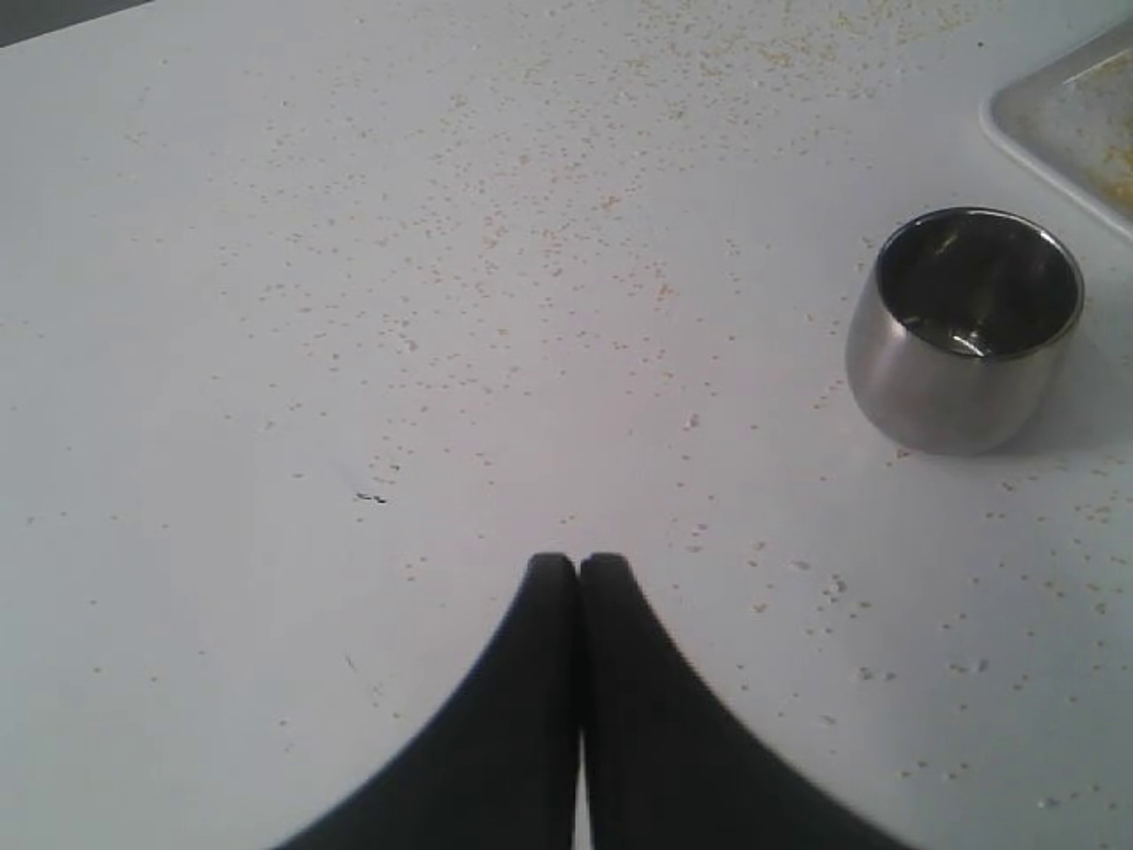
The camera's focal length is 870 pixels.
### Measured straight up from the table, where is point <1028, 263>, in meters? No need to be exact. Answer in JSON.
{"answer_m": 0.06}

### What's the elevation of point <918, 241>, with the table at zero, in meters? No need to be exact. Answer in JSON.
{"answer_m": 0.07}

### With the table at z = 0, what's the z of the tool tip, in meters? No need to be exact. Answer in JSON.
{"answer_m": 0.21}

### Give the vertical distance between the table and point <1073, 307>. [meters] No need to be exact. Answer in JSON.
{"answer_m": 0.07}

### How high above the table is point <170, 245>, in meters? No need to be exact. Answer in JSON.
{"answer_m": 0.00}

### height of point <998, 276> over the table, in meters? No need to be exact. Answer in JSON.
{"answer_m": 0.05}

